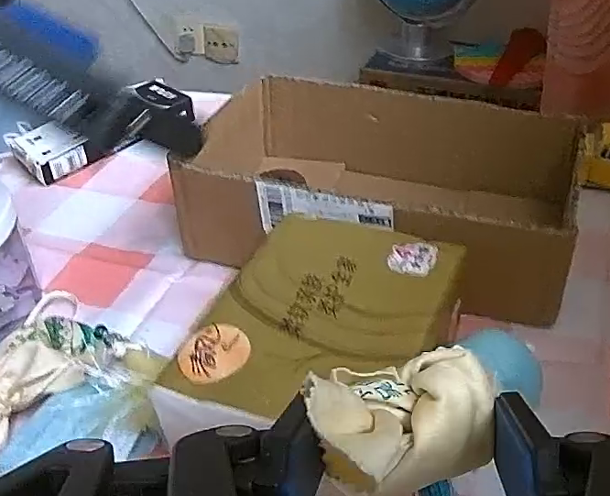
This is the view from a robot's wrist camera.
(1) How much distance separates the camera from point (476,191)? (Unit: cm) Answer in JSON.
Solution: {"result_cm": 45.5}
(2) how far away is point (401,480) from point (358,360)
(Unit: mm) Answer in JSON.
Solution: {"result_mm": 135}
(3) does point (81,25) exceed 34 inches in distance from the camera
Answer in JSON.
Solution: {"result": true}
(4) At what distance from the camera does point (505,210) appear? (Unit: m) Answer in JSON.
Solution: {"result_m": 0.435}
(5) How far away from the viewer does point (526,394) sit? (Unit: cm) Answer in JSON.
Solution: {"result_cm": 27.4}
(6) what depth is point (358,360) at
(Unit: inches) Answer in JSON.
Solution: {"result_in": 10.1}
